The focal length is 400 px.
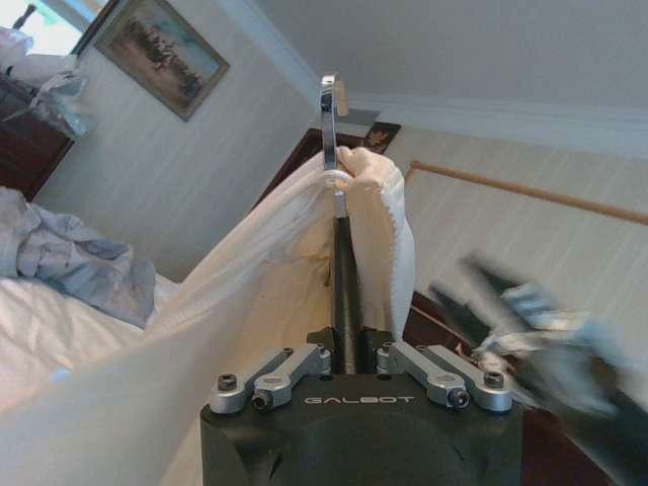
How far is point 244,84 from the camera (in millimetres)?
3478

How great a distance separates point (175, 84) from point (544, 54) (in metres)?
2.594

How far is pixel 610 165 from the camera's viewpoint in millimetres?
1951

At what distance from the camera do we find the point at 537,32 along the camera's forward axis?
1897mm

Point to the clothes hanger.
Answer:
(344,294)

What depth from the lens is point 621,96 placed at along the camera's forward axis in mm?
1932

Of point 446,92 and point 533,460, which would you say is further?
point 446,92

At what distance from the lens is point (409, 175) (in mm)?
2749

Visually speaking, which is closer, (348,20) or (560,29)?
(560,29)

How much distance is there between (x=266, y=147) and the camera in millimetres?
3792

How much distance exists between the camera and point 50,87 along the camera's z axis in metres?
2.328

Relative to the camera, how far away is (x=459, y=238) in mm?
2282

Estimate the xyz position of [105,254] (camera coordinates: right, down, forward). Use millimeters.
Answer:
(-612, 18, 1102)

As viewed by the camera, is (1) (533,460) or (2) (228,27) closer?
(1) (533,460)

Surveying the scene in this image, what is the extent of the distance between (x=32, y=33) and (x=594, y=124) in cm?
342.1

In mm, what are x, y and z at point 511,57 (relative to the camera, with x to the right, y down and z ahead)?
(996, -1026, 2128)

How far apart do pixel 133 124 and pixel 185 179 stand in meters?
0.599

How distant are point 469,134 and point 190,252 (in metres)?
2.577
